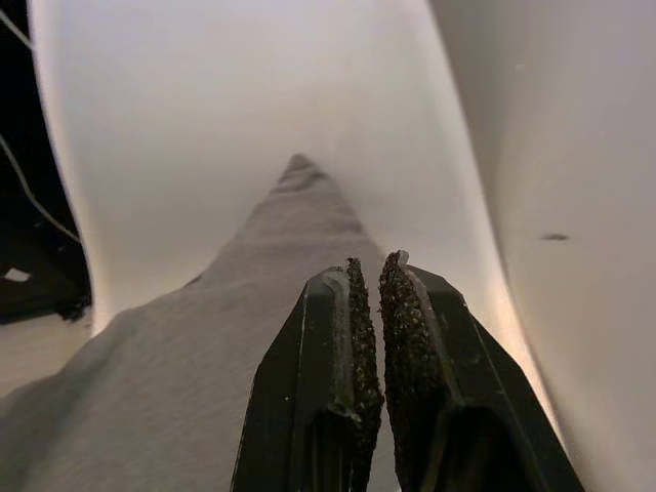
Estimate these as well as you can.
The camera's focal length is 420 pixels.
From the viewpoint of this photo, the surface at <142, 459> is 23.9 cm away.
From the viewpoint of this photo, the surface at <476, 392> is 6.1 cm away.
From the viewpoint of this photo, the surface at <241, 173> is 37.1 cm away.
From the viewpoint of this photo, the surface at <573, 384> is 29.8 cm away.
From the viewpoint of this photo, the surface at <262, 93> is 33.8 cm away.
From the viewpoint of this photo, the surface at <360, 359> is 6.8 cm away.
